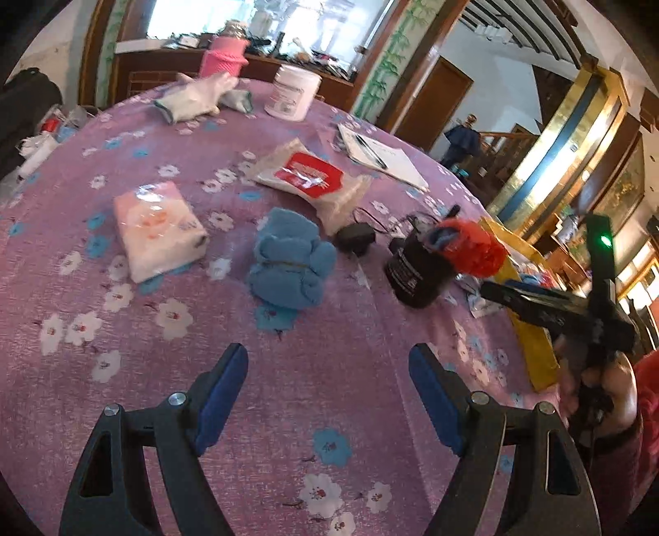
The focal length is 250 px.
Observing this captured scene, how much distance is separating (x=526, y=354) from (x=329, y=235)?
11.18 inches

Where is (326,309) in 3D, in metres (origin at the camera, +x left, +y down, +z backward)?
(0.002, 0.022, -0.177)

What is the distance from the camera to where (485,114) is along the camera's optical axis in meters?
3.541

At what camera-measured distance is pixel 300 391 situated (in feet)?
0.433

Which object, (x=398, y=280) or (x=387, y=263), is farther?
(x=387, y=263)

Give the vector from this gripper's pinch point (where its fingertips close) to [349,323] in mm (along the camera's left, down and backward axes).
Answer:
(-15, -3, -46)

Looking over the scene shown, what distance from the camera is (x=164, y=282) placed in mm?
137

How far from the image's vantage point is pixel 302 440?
0.374 ft

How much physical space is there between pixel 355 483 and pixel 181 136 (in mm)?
395

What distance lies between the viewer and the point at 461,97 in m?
3.556

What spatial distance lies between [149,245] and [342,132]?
0.455m

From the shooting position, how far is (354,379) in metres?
0.150

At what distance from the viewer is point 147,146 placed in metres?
0.214

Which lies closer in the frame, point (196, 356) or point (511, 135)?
point (196, 356)

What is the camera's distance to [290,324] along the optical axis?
0.158 m

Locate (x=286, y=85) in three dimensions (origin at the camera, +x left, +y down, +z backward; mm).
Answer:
(78, -357, -366)

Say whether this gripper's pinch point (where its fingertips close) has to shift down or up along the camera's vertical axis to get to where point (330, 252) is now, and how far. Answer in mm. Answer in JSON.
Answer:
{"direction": "up", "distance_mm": 51}

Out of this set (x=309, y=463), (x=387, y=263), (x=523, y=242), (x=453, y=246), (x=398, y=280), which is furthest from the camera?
(x=523, y=242)

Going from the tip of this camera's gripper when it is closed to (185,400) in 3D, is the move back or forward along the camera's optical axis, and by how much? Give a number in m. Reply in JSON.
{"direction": "back", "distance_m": 0.064}

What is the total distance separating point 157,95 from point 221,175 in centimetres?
30.9

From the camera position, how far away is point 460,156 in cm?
263.5

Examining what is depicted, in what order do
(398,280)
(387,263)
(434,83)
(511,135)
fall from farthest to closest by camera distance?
(434,83) > (511,135) > (387,263) > (398,280)

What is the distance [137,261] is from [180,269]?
34mm

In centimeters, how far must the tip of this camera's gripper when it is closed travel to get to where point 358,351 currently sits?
4.2

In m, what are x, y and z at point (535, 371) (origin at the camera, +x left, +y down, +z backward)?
(-0.251, 0.113, -0.215)

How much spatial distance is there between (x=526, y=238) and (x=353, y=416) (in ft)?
8.300

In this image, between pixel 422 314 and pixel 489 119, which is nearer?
pixel 422 314
